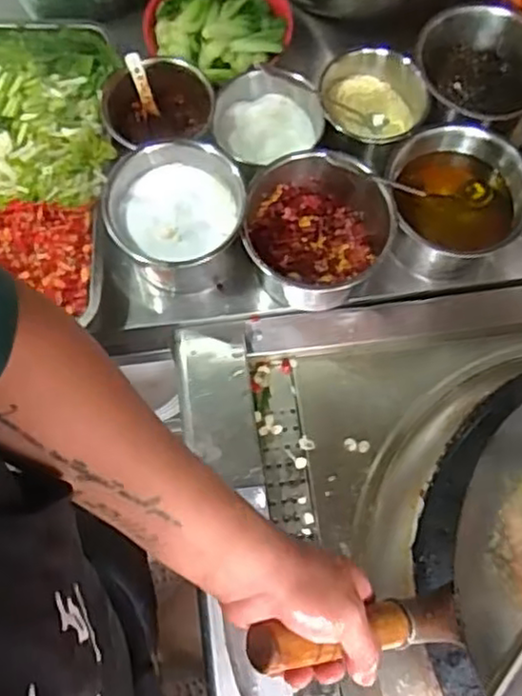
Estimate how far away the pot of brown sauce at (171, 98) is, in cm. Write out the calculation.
Edge pixels: (100, 103), (213, 103)
Real size ≈ 12.6 cm
Size in pixels = 213 − 100 = 113 px
Focal length ≈ 680 px
Distance = focal length × real size / size in pixels = 680 × 12.6 / 113 = 75.8 cm
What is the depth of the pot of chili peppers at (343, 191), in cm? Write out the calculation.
Edge pixels: (318, 150), (318, 312)
Real size ≈ 17.2 cm
Size in pixels = 312 − 150 = 162 px
Distance = focal length × real size / size in pixels = 680 × 17.2 / 162 = 72.2 cm
